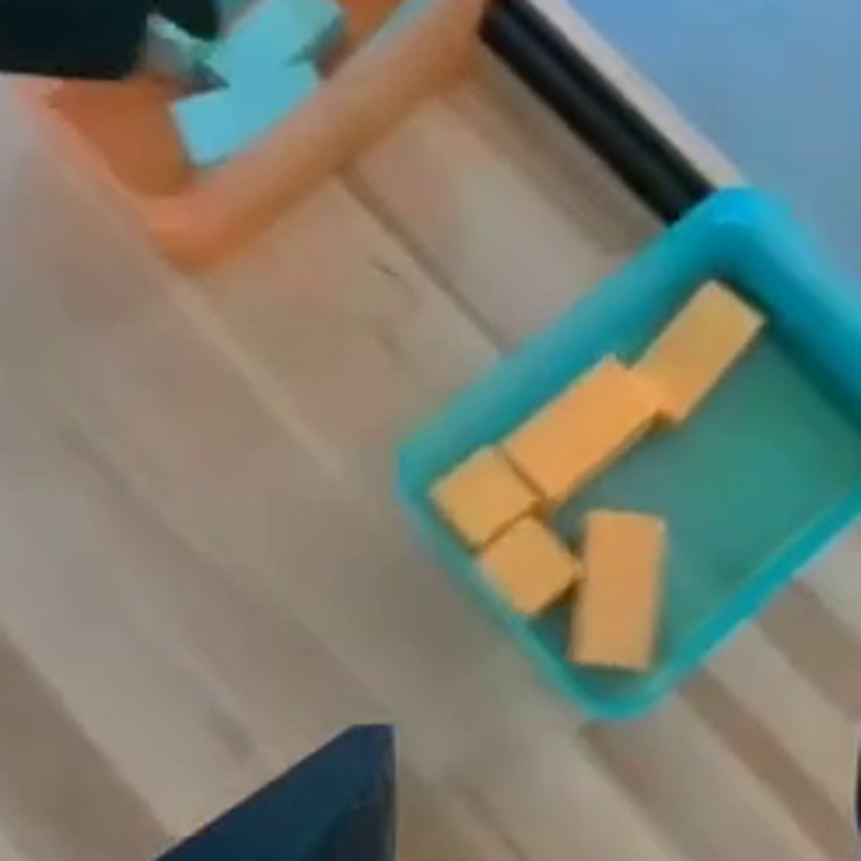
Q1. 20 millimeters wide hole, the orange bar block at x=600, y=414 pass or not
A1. no

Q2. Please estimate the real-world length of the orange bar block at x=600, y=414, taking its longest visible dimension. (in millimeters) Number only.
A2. 62

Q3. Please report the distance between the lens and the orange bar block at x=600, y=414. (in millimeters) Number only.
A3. 448

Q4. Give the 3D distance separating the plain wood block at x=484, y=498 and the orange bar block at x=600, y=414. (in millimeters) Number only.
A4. 57

